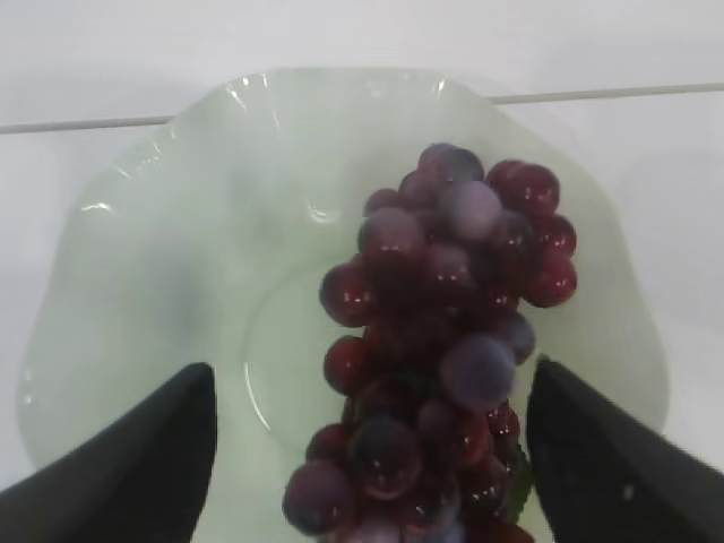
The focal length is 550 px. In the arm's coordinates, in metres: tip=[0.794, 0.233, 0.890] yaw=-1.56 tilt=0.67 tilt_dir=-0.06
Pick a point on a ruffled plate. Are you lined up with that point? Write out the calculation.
Ruffled plate: pixel (171, 250)
Going straight down, the gripper lands at: (352, 411)
Gap right in the picture ≈ -0.075 m
Gap up in the picture ≈ 0.062 m
Picture right, in the arm's axes = (cos(yaw), sin(yaw)) = (cos(-1.56), sin(-1.56)) = (0.011, -1.000)
Picture up, in the arm's axes = (-sin(yaw), cos(yaw)) = (1.000, 0.011)
Move = gap right * picture right + gap up * picture up = -0.075 * (0.011, -1.000) + 0.062 * (1.000, 0.011) = (0.061, 0.076) m
New position = tip + move = (0.794, 0.233) + (0.061, 0.076) = (0.855, 0.309) m
Length of the move = sqrt(0.061^2 + 0.076^2) = 0.097 m
Lined up (within 0.02 m)? 0.097 >= 0.02, so no
